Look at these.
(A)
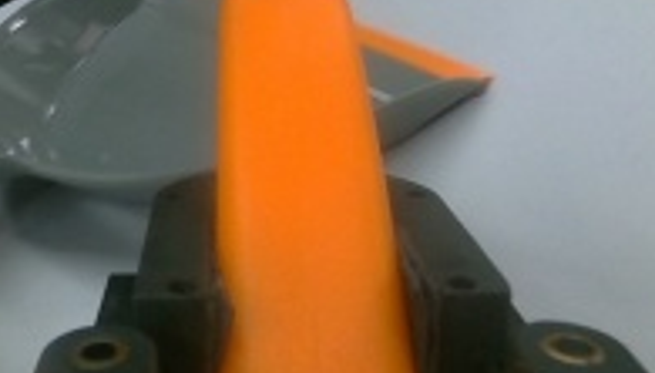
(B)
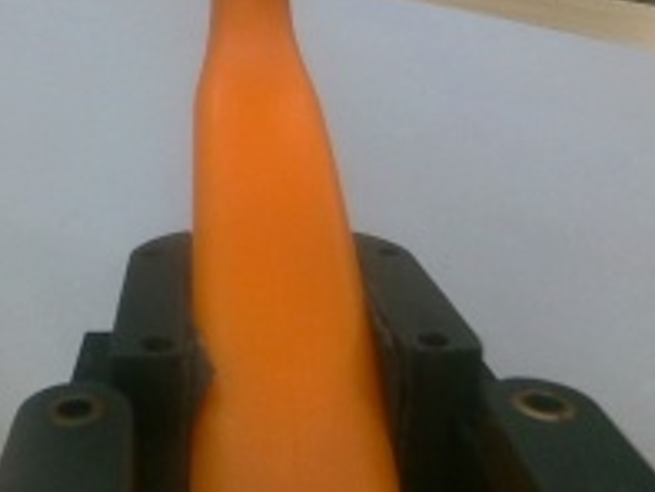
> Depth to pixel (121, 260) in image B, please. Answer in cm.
22.7 cm
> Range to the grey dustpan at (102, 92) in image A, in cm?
29.7 cm
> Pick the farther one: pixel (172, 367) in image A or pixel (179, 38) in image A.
pixel (179, 38) in image A
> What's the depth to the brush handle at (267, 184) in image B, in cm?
9.5 cm
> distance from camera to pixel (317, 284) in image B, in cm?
8.9 cm
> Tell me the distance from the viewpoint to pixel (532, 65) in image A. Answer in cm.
27.0 cm
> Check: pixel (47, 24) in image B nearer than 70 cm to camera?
yes
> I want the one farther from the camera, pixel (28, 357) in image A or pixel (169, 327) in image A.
pixel (28, 357) in image A
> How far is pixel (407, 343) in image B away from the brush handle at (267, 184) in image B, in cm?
3.0 cm
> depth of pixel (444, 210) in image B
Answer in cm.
25.7 cm
